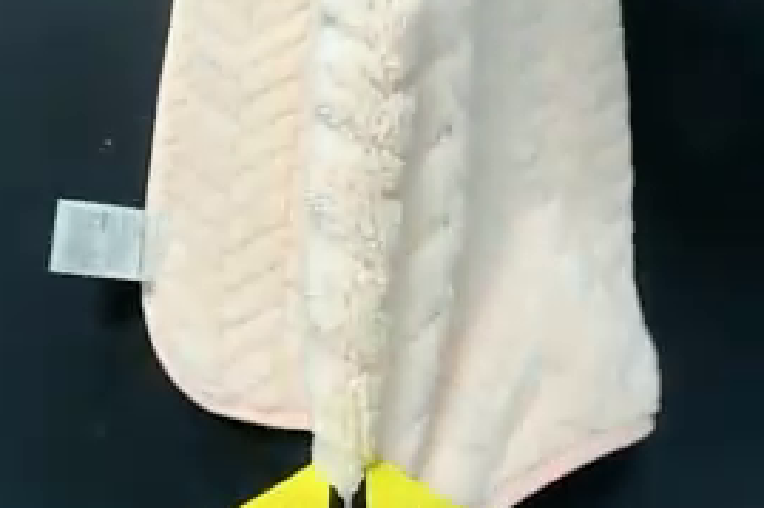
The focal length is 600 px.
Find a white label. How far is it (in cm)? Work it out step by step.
Location: (95, 242)
Edges: (95, 276), (103, 205)
Apparent size = √((103 − 95)² + (276 − 205)²) = 71 px
Physical size ≈ 3.1 cm
Distance from the camera = focal length × physical size / apparent size = 600 × 3.1 / 71 = 26.2 cm
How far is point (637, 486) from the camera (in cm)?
23.3
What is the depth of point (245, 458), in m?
0.243
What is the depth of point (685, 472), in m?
0.232
